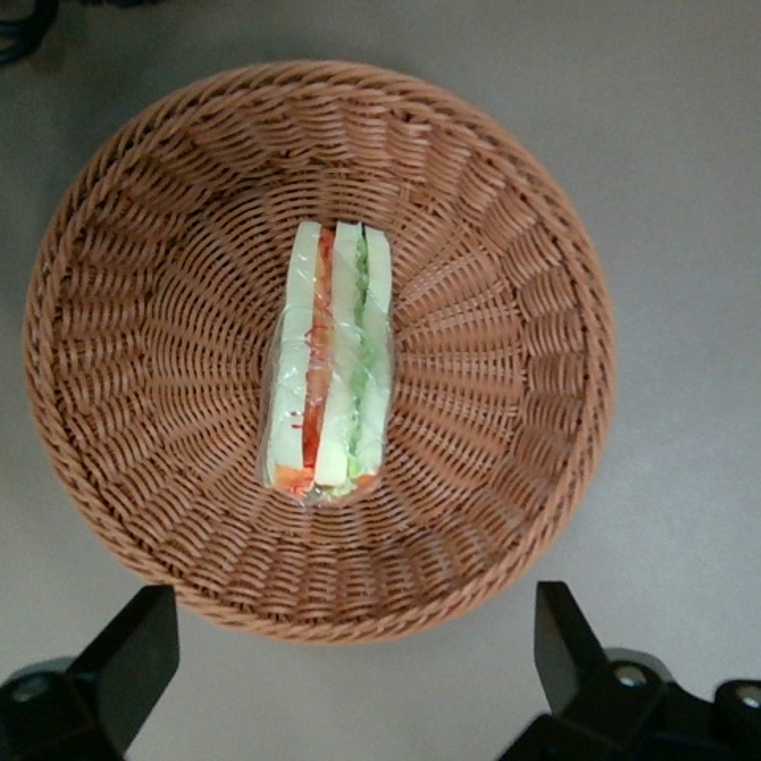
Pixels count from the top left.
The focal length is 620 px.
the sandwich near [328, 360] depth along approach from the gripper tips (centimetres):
11
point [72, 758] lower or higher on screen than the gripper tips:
lower
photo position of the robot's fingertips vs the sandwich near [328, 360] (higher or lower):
lower
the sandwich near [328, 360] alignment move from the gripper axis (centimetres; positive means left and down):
3, -5
